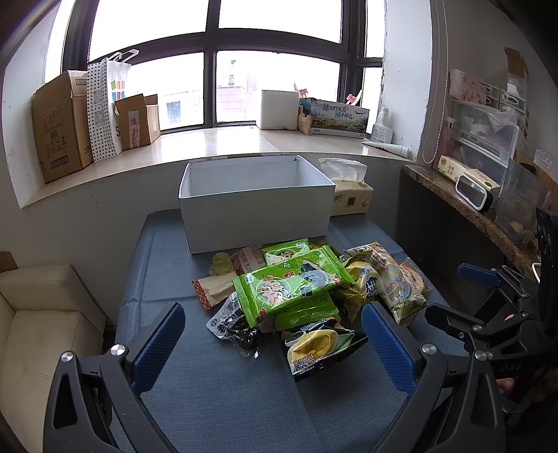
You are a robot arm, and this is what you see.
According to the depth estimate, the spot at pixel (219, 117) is 91 centimetres from the camera.
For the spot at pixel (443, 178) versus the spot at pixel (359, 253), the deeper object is the spot at pixel (443, 178).
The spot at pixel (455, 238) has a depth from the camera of 96 centimetres.
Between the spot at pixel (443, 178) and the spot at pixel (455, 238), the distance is 63 centimetres.
